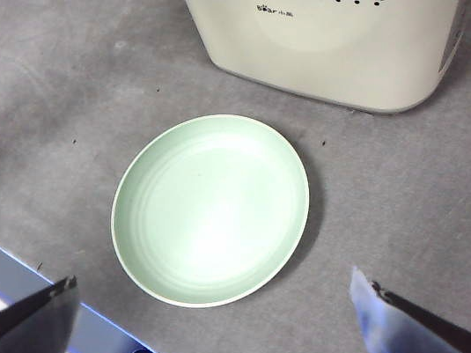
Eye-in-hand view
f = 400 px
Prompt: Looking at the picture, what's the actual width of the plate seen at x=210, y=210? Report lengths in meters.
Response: 0.197

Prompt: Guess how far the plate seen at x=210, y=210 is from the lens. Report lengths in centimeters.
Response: 39.5

